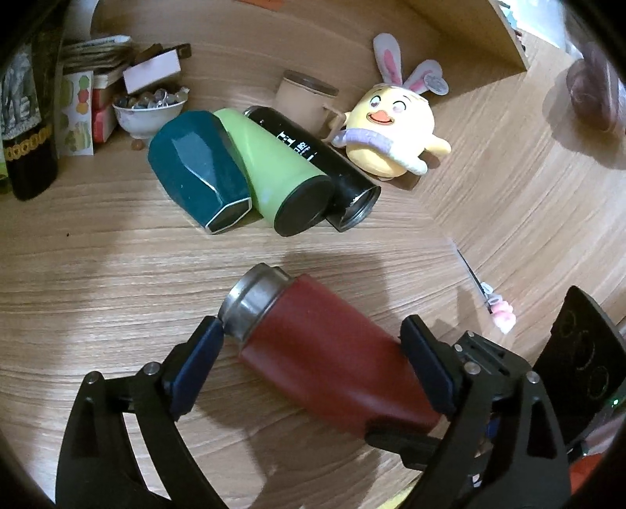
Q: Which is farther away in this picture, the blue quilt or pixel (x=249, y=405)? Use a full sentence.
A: I can't spot any blue quilt.
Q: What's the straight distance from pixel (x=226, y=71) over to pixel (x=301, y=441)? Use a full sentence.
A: The segment joining pixel (x=226, y=71) and pixel (x=301, y=441) has a length of 44.5 centimetres.
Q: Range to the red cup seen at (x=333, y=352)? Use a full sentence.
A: The red cup seen at (x=333, y=352) sits 9.8 centimetres from the camera.
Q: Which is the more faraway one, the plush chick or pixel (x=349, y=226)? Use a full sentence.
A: From the camera's viewpoint, the farther of the plush chick and pixel (x=349, y=226) is the plush chick.
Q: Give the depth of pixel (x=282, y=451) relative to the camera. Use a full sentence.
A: Along the camera's viewing axis, pixel (x=282, y=451) is 10.2 centimetres out.
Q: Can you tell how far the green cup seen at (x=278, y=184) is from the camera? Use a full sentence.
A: From where the picture was taken, the green cup seen at (x=278, y=184) is about 18.1 centimetres away.
